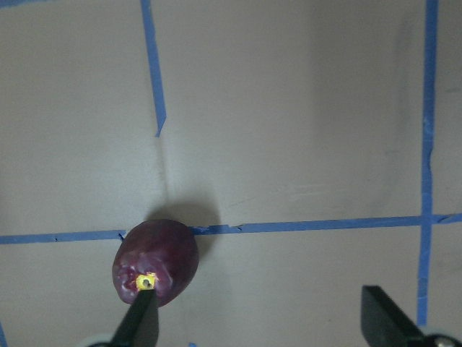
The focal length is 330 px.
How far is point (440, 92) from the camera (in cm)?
28.8
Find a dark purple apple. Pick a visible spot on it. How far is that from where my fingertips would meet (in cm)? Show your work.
Where the fingertips would meet: at (257, 296), depth ≈ 16.0 cm
Dark purple apple: at (157, 254), depth ≈ 27.9 cm
Forward = object depth - fingertip depth = 27.9 - 16.0 = 11.9 cm
Right of the fingertips ≈ -7.6 cm
Down from the fingertips ≈ 1.0 cm
Distance = sqrt(forward^2 + right^2 + down^2) = sqrt(11.9^2 + (-7.6)^2 + 1.0^2) = 14.2 cm
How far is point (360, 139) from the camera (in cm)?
30.4
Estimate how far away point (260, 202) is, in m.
0.328
